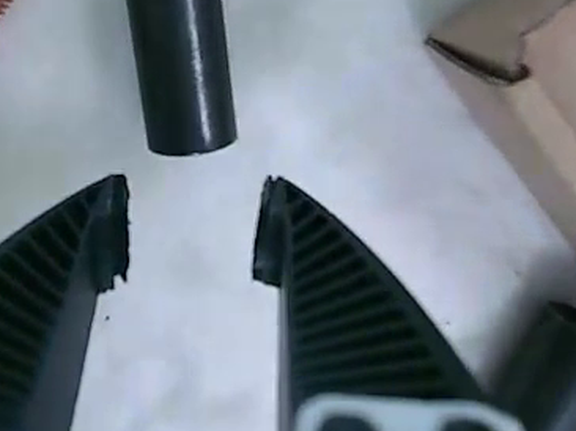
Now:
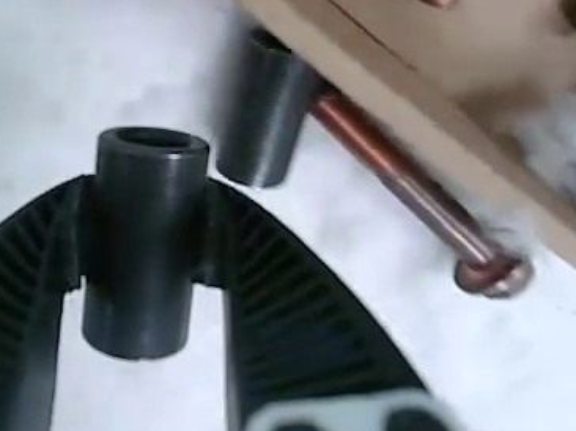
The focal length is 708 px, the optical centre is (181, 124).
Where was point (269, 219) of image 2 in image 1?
on the gripper
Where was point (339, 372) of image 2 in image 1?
on the gripper
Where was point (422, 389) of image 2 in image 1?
on the gripper
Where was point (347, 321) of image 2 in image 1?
on the gripper
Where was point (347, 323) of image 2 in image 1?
on the gripper
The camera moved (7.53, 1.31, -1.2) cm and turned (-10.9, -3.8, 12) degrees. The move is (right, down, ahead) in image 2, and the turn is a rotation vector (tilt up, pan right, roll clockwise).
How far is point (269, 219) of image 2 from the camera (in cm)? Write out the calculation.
Same point in image 1: it moves with the camera, so can't triangulate
Depth by eye ≈ 12.0 cm
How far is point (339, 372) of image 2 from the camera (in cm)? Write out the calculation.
Same point in image 1: it moves with the camera, so can't triangulate
Depth by eye ≈ 8.8 cm
